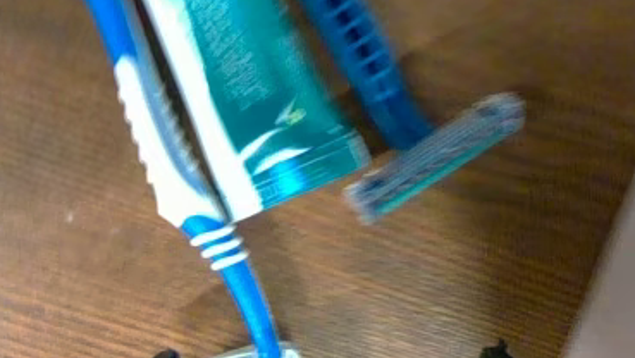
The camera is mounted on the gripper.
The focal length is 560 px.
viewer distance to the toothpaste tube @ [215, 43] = 11.5 cm.
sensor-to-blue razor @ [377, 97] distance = 13.0 cm.
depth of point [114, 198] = 13.2 cm.
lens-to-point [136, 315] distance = 13.4 cm.
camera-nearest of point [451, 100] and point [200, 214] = Point [200, 214].
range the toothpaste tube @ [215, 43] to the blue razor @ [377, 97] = 3.9 cm.
